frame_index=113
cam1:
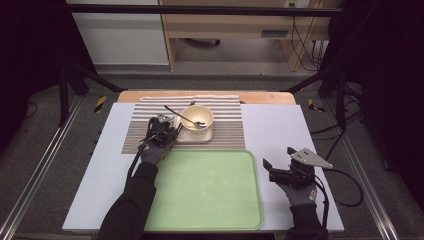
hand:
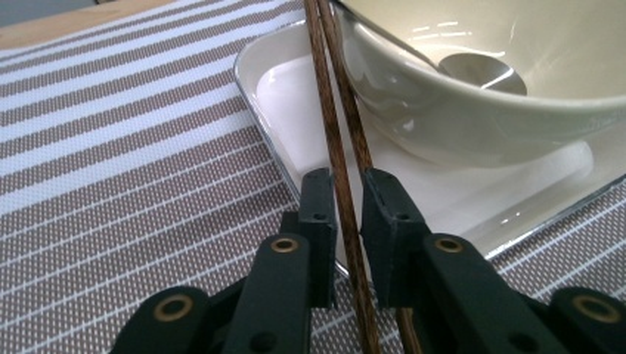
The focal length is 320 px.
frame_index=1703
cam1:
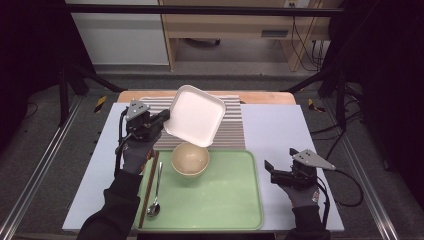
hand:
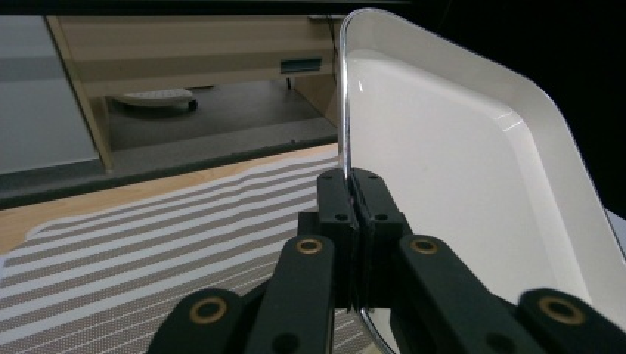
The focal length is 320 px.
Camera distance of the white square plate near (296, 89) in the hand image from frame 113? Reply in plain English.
The distance from the camera to the white square plate near (296, 89) in the hand image from frame 113 is 0.177 meters.
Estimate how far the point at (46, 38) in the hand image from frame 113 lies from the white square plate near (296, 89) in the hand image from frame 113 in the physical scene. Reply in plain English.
Taking depth into account, the white square plate near (296, 89) in the hand image from frame 113 and the point at (46, 38) in the hand image from frame 113 are 0.204 meters apart.
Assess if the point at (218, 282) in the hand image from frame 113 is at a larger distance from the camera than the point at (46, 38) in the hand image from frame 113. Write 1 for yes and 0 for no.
0
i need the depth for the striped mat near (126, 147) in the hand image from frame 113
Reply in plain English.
The striped mat near (126, 147) in the hand image from frame 113 is at a depth of 0.160 meters.
